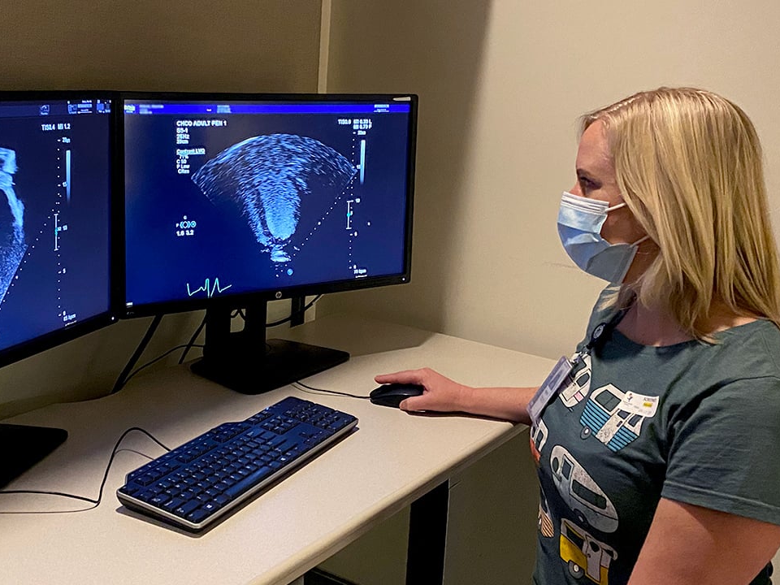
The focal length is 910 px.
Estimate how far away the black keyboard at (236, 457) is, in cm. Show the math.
Endpoints: (139, 513), (338, 410)
True size ≈ 32.5 cm
Apparent size = √((338 - 139)² + (513 - 410)²) = 224 px
Depth = focal length × true size / apparent size = 910 × 32.5 / 224 = 132.0 cm
